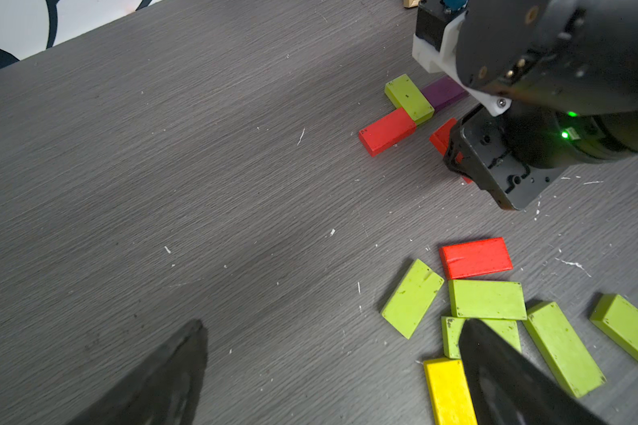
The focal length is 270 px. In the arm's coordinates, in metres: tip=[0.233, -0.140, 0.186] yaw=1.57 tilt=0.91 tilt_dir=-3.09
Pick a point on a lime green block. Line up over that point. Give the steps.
Lime green block: pixel (576, 370)
Going straight down, the gripper lands at: (341, 324)
Error right in the picture ≈ 0.189 m
Error up in the picture ≈ -0.032 m
Picture right, in the arm's axes = (cos(yaw), sin(yaw)) = (cos(1.57), sin(1.57)) = (0.001, 1.000)
Picture up, in the arm's axes = (-sin(yaw), cos(yaw)) = (-1.000, 0.001)
Move = error right * picture right + error up * picture up = 0.189 * (0.001, 1.000) + (-0.032) * (-1.000, 0.001) = (0.032, 0.189) m
New position = tip + move = (0.233, -0.140) + (0.032, 0.189) = (0.265, 0.049) m
Distance to move = sqrt(0.032^2 + 0.189^2) = 0.192 m
Lined up before the move (within 0.02 m)? 0.192 >= 0.02, so no
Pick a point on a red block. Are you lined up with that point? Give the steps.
Red block: pixel (479, 257)
Going straight down, the gripper lands at: (341, 324)
Error right in the picture ≈ 0.130 m
Error up in the picture ≈ 0.053 m
Picture right, in the arm's axes = (cos(yaw), sin(yaw)) = (cos(1.57), sin(1.57)) = (0.001, 1.000)
Picture up, in the arm's axes = (-sin(yaw), cos(yaw)) = (-1.000, 0.001)
Move = error right * picture right + error up * picture up = 0.130 * (0.001, 1.000) + 0.053 * (-1.000, 0.001) = (-0.053, 0.130) m
New position = tip + move = (0.233, -0.140) + (-0.053, 0.130) = (0.180, -0.010) m
Distance to move = sqrt((-0.053)^2 + 0.130^2) = 0.140 m
Lined up (within 0.02 m)? 0.140 >= 0.02, so no
